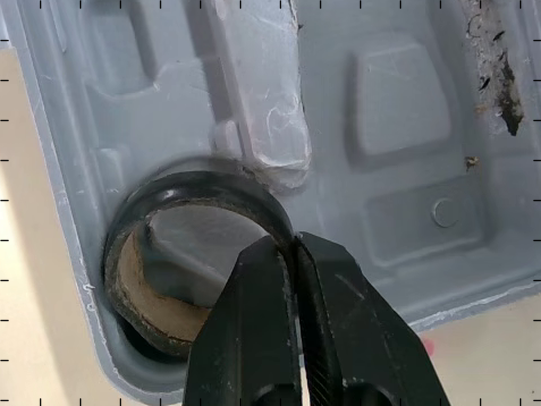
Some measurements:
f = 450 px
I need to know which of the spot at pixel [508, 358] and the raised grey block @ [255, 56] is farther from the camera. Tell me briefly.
The spot at pixel [508, 358].
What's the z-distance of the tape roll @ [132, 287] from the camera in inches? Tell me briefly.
Close to 3.8 inches.
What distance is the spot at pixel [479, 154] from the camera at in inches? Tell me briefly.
Somewhere near 5.1 inches.
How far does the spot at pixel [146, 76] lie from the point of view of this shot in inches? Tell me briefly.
4.3 inches from the camera.
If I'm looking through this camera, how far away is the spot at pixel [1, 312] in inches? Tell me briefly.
4.4 inches, roughly.
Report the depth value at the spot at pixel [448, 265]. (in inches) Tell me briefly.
4.8 inches or so.
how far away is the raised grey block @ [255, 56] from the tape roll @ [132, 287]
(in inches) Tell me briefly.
Roughly 2.3 inches in a straight line.
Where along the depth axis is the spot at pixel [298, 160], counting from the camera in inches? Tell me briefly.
About 4.2 inches.
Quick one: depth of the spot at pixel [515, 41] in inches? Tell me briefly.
About 4.6 inches.
